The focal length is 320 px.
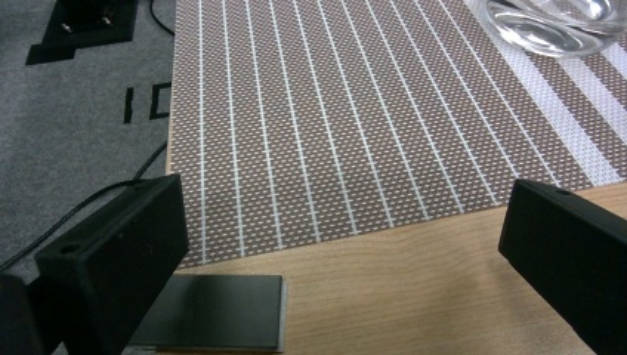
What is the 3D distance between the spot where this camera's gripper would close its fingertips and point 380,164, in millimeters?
23

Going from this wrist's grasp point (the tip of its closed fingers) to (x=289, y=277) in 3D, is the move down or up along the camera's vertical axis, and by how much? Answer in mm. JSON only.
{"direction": "down", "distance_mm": 24}

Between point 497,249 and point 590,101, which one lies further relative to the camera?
point 590,101

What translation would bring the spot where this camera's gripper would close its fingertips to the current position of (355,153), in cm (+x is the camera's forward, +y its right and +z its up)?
(1.3, 0.7, 1.7)

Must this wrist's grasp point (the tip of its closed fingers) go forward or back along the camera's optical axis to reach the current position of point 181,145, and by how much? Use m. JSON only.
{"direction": "forward", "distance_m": 0.018}

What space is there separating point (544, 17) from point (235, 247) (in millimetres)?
190

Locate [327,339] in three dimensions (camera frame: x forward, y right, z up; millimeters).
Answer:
(94, 4, -47)

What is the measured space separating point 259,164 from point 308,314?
58mm

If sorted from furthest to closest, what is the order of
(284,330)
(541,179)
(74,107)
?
1. (74,107)
2. (541,179)
3. (284,330)

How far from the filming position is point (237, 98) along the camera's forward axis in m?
0.143

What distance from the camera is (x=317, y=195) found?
0.118 m

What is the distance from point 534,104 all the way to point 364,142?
0.251ft

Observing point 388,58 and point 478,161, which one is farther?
point 388,58

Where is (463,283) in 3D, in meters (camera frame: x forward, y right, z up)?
(0.100, 0.047, -0.033)

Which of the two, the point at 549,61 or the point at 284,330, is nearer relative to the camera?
the point at 284,330

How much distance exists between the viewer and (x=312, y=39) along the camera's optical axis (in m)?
0.161

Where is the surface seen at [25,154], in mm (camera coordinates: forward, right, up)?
(853, -771, 62)

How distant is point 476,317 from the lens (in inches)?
3.75

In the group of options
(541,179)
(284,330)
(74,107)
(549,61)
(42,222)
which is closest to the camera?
(284,330)

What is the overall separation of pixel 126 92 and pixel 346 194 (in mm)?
1043

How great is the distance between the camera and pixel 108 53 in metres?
1.041

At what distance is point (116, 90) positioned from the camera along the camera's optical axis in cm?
95.6

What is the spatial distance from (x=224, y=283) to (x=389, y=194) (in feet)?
0.210

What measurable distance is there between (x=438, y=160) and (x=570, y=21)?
0.117m

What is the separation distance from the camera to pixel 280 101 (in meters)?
0.142

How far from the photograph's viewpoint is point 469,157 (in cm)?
12.4

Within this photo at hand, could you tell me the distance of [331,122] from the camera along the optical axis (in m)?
0.135
